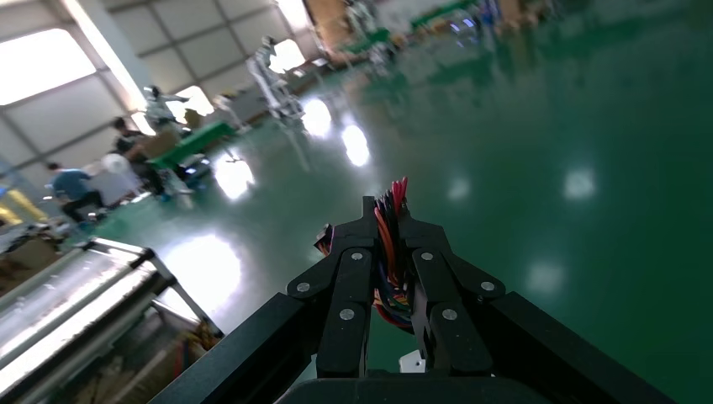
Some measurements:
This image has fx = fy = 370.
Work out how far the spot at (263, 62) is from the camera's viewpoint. 256.0 in
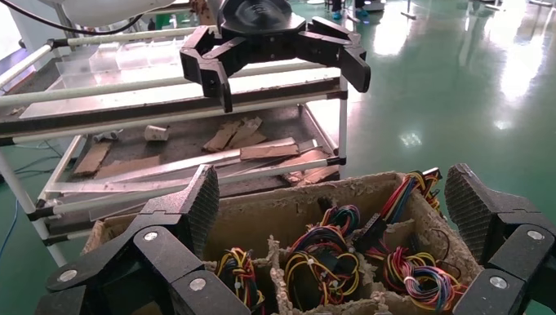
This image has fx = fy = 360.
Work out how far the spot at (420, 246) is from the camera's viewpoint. 16.5 in
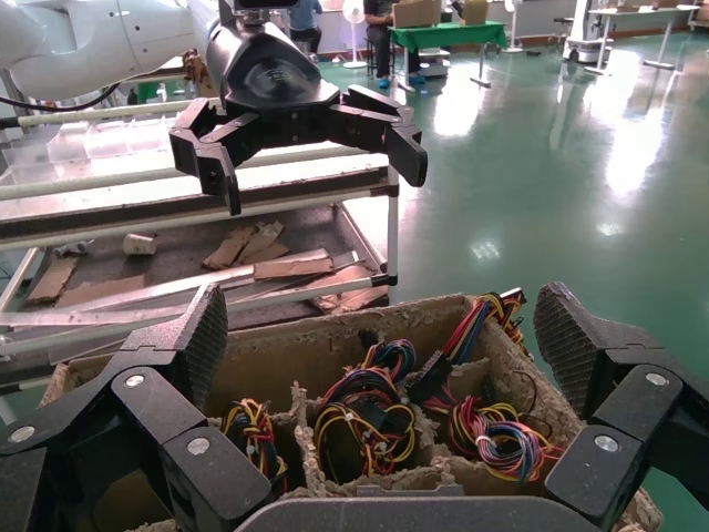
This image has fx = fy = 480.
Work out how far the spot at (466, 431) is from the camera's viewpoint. 14.9 in
